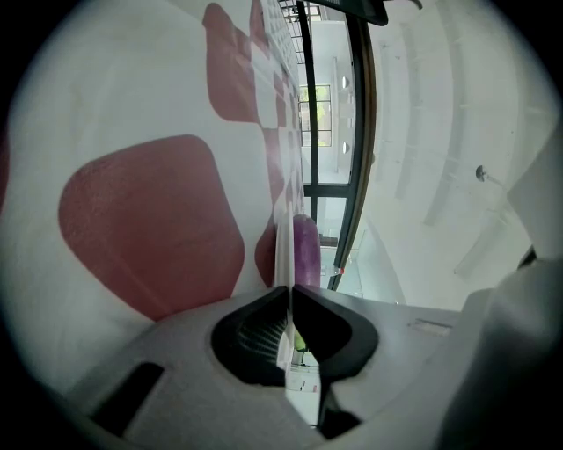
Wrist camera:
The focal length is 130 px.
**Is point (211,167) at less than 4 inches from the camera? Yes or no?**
yes

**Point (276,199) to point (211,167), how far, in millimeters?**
I'd say 124 millimeters.

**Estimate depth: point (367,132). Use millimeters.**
421 millimeters, roughly.

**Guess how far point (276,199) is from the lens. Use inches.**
Close to 7.2 inches.

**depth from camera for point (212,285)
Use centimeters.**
I'd estimate 6.4 centimeters.

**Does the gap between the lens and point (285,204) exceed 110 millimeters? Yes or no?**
yes

